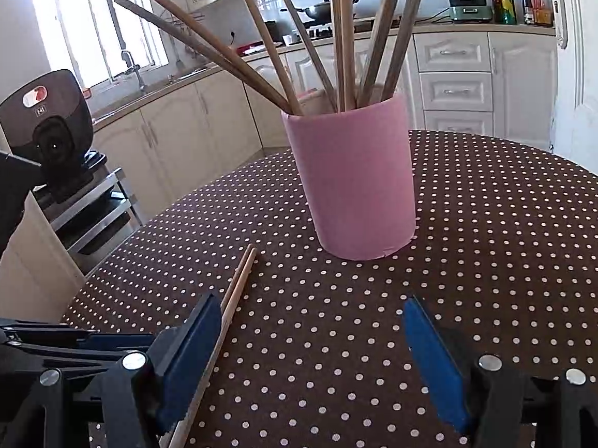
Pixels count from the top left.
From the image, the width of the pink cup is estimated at 71 mm.
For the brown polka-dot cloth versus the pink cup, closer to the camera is the brown polka-dot cloth.
